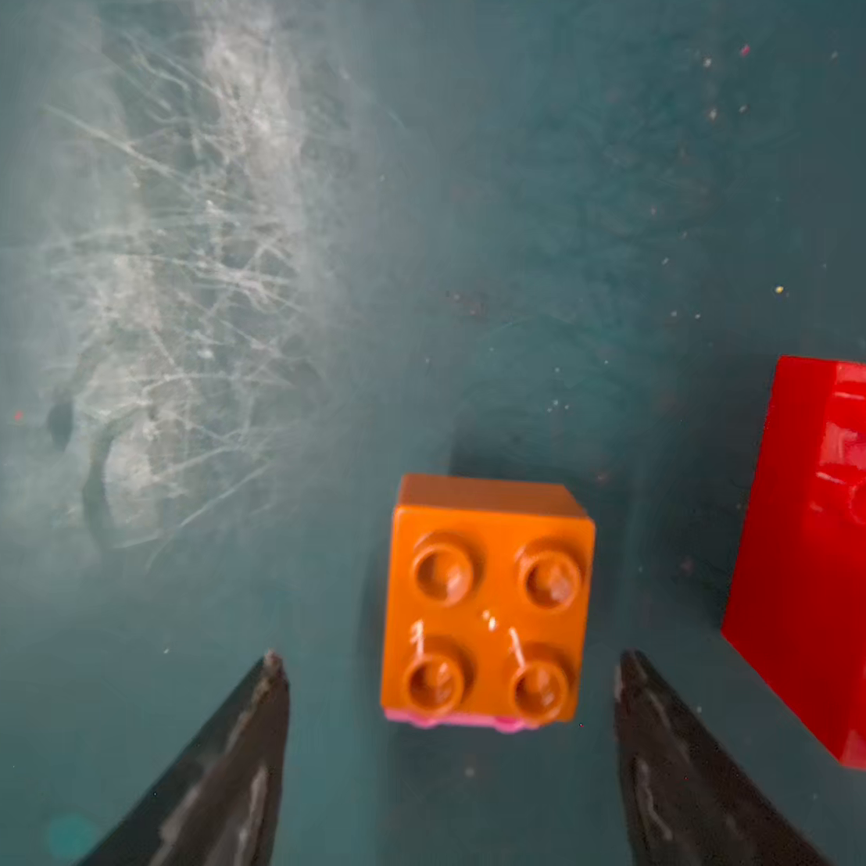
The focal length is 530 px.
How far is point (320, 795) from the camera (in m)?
0.126
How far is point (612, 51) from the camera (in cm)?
11.4
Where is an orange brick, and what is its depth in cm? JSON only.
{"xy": [491, 551], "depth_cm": 8.2}
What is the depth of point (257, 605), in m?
0.122
